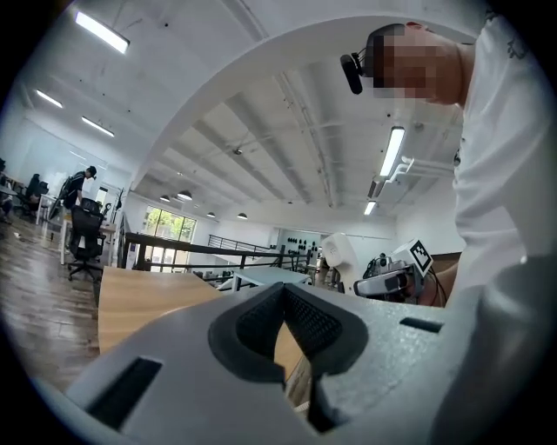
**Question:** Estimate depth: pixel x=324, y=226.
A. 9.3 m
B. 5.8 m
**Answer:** B.

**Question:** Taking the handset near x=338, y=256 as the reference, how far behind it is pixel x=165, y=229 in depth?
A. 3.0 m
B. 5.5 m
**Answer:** B.

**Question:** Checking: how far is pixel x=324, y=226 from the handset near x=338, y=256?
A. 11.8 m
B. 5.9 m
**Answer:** B.

